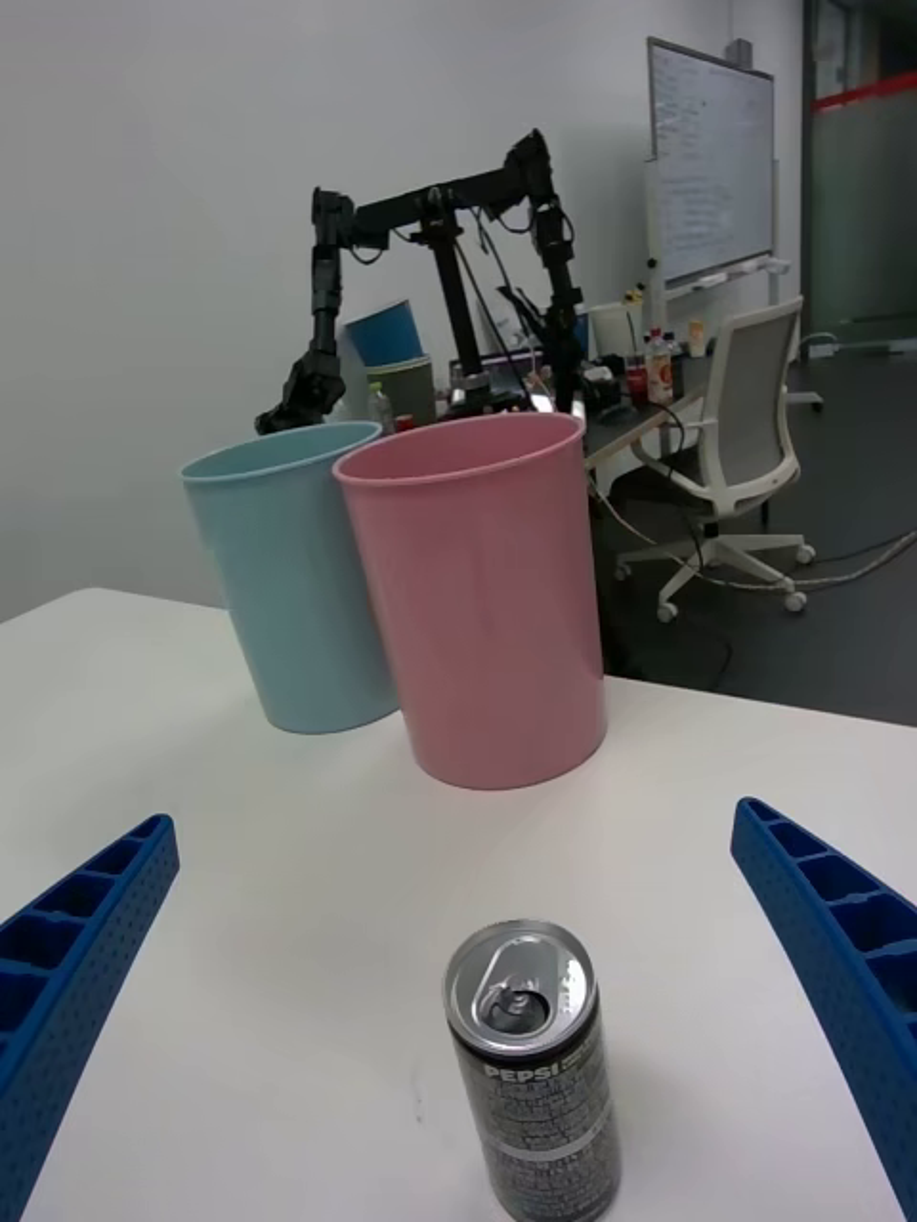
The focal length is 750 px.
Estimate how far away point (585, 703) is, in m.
0.508
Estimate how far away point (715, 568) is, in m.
2.785
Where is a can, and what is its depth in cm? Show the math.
Location: (528, 1072)
Endpoints: (463, 1082), (605, 1063)
Apparent size = sqrt((605 - 463)^2 + (1082 - 1063)^2) = 143 px
Physical size: about 4.8 cm
Distance = focal length * physical size / apparent size = 750 * 4.8 / 143 = 25.2 cm
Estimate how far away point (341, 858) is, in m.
0.478
